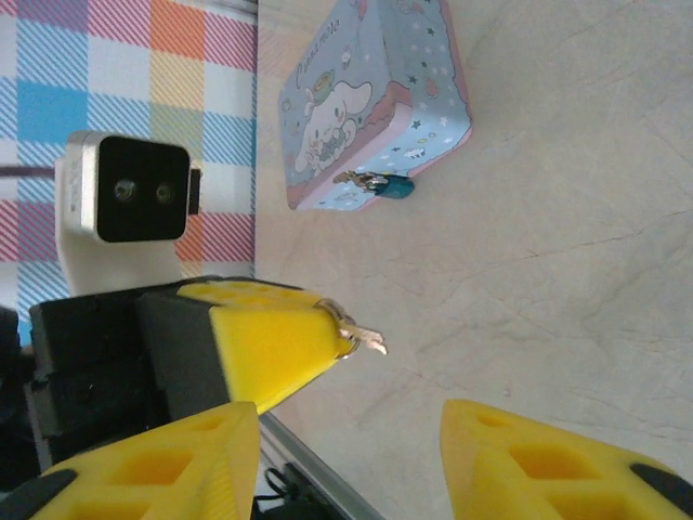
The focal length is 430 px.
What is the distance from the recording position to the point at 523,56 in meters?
0.271

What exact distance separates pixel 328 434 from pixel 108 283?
1.279 ft

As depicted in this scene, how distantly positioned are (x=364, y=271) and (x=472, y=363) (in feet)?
0.511

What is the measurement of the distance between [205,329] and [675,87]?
0.777 ft

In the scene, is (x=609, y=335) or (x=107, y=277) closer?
(x=107, y=277)

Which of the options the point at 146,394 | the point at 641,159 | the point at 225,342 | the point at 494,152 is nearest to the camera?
the point at 225,342

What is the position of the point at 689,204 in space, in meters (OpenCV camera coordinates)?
(0.162, -0.027, 0.196)

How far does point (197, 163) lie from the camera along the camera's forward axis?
2.420ft

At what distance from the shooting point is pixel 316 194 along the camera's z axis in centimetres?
37.4

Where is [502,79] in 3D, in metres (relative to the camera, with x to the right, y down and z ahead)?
(0.109, -0.123, 0.285)

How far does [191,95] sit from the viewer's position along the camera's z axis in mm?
730

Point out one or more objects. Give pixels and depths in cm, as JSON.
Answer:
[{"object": "padlock", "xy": [392, 187], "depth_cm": 35.8}, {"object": "pale-blue tin", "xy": [374, 98], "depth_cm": 28.8}, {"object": "key", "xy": [366, 339], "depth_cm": 13.4}]

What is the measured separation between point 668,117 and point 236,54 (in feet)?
2.400

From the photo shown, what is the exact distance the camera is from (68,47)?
63.8 cm

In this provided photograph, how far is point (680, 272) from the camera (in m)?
0.199

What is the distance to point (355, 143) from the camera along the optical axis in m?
0.307

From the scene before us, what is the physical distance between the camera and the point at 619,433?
0.222 metres

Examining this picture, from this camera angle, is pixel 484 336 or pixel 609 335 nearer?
pixel 609 335
